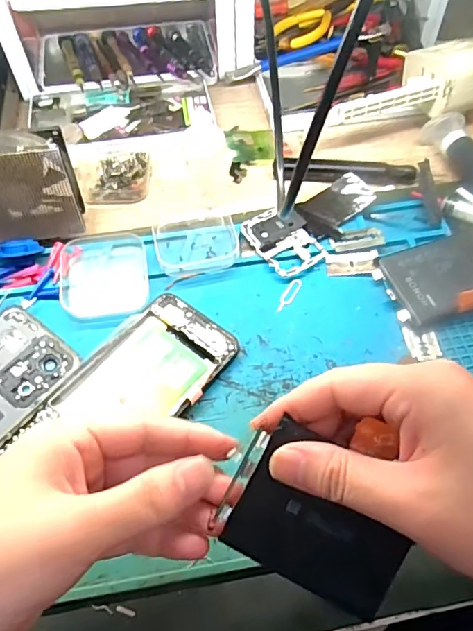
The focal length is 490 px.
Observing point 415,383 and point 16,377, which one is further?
point 16,377

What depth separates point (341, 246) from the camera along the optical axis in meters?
0.387

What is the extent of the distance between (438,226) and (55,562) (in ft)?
1.171

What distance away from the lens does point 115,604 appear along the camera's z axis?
0.260m

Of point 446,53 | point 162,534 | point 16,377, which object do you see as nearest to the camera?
point 162,534

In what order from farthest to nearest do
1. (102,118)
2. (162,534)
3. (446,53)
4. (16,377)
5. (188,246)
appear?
(102,118)
(446,53)
(188,246)
(16,377)
(162,534)

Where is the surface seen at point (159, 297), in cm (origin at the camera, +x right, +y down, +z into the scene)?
(-5.7, -1.3, 36.0)

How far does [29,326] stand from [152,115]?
257 mm

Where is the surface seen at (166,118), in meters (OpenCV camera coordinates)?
(-0.069, -0.192, 0.481)

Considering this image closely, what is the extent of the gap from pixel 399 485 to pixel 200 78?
17.65 inches

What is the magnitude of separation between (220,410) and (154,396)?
4.4 centimetres

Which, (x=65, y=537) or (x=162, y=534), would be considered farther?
(x=162, y=534)

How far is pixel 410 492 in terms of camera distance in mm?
179

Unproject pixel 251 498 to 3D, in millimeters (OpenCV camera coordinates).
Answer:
(7, 83, 223)

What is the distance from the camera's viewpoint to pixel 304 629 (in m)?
0.254

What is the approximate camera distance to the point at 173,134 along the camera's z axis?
1.541 feet

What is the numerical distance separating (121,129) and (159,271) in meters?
0.187

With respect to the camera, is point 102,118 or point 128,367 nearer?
point 128,367

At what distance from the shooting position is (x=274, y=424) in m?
0.222

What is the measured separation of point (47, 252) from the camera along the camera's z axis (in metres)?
0.385

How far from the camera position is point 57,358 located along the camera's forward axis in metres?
0.335

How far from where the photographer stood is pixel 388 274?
0.368 m

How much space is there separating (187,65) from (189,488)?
0.444m
